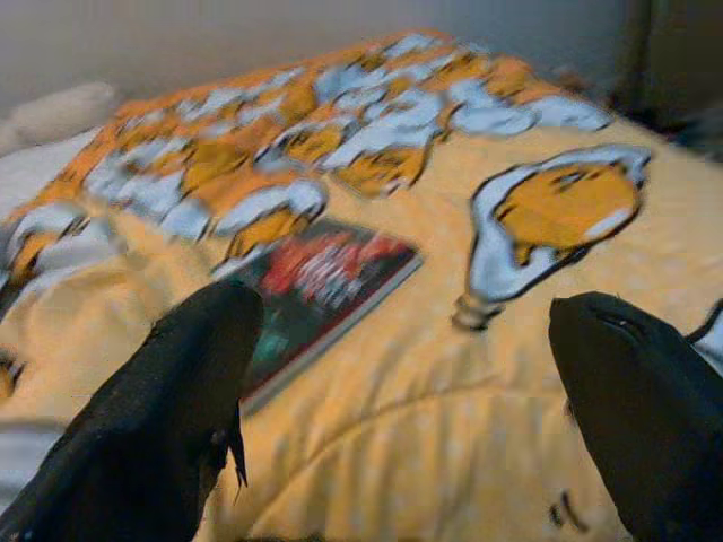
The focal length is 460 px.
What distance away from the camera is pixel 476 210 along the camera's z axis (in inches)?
17.65

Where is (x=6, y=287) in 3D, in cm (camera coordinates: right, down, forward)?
(-37.4, 1.8, 47.4)

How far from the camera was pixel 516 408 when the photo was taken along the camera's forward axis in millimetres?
304

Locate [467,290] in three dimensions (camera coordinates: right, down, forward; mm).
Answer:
(80, 16, 366)

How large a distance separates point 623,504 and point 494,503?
0.24 metres

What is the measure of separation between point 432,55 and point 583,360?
39.04 inches

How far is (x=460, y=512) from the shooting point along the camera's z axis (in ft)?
0.96

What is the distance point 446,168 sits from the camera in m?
0.53

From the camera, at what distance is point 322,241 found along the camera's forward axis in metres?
0.47

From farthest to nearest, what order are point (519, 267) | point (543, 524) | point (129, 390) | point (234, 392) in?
point (519, 267)
point (543, 524)
point (234, 392)
point (129, 390)

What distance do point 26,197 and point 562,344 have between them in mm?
995

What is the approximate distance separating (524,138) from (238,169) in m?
0.41

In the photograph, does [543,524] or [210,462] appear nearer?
[210,462]

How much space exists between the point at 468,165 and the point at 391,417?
0.33 meters

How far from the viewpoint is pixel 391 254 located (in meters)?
0.42

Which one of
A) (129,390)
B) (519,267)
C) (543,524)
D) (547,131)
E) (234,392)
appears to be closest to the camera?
(129,390)

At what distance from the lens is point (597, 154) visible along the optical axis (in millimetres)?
491

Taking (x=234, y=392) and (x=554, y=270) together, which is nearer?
(x=234, y=392)

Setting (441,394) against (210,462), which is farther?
(441,394)

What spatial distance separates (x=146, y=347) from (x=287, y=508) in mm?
245

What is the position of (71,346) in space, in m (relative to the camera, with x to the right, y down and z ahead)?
(-0.239, 0.062, 0.370)

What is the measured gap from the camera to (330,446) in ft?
0.96

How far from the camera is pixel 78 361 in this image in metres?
0.36
